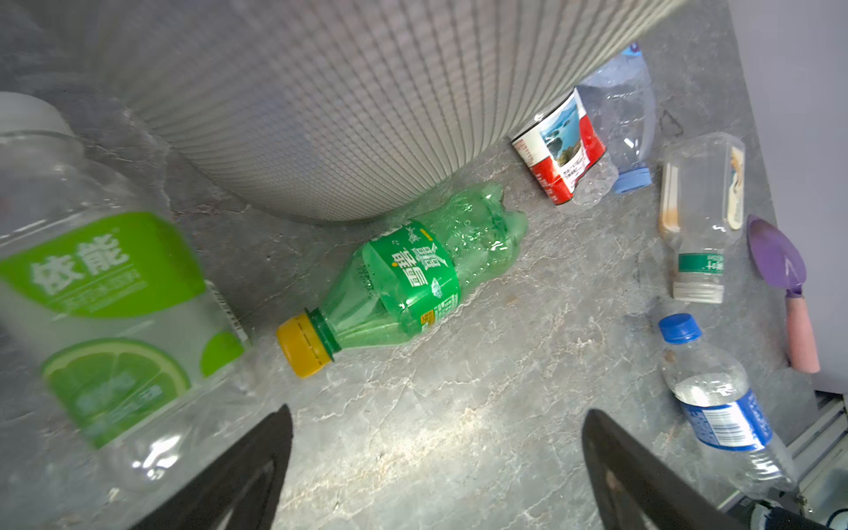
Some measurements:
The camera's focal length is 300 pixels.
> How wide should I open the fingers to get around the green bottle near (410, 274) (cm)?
5.5 centimetres
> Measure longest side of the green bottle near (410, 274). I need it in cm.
15.5 centimetres
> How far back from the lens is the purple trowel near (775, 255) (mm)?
401 millimetres
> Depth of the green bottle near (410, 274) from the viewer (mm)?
156 millimetres
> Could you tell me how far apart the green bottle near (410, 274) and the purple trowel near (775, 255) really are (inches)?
21.2 inches
